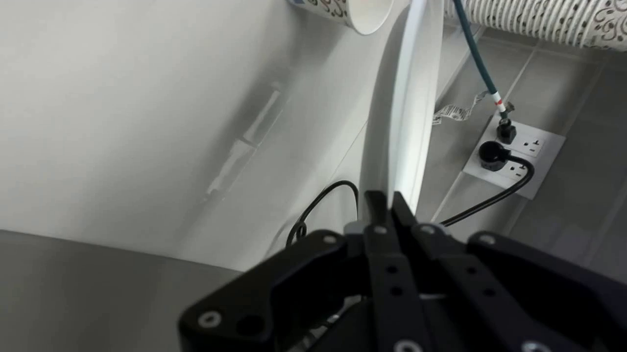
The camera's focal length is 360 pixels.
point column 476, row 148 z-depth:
614 millimeters
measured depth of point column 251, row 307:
89 millimeters
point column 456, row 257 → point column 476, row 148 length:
567 millimeters
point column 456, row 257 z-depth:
103 millimeters
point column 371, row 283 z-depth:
92 millimeters
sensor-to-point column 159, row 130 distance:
388 millimeters
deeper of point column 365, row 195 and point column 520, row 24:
point column 520, row 24
